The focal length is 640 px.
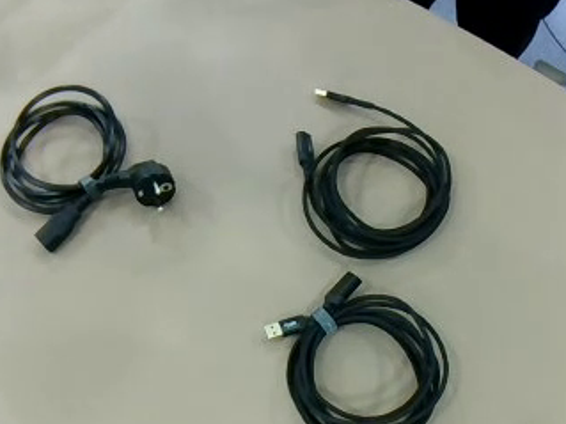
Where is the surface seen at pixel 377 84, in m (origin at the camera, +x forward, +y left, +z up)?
(0.632, -0.092, 0.129)

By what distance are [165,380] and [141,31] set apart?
383 millimetres

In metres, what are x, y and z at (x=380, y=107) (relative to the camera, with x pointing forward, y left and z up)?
(0.608, -0.092, 0.102)

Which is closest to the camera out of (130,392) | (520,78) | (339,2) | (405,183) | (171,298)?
(130,392)

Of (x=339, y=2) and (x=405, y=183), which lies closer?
(x=405, y=183)

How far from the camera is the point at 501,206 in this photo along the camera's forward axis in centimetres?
56.5

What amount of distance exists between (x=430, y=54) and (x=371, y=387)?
35.2 cm

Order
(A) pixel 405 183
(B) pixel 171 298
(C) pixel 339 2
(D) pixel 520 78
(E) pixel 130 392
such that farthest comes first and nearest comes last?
(C) pixel 339 2 → (D) pixel 520 78 → (A) pixel 405 183 → (B) pixel 171 298 → (E) pixel 130 392

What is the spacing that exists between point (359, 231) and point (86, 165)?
10.74 inches

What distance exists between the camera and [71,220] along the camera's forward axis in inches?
22.21

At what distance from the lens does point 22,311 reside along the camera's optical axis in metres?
0.546

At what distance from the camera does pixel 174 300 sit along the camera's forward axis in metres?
0.542

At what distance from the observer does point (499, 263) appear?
540 mm

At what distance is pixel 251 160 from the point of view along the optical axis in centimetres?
59.9

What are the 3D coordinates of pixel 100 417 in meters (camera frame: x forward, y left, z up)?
(0.500, 0.155, -0.166)

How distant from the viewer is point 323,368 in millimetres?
508

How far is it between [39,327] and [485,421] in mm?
391

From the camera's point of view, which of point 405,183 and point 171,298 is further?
point 405,183

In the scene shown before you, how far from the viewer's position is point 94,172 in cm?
58.3

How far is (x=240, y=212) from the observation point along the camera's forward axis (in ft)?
1.887

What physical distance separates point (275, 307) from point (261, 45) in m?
0.286

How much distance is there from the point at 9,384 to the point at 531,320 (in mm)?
460

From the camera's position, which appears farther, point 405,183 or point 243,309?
point 405,183
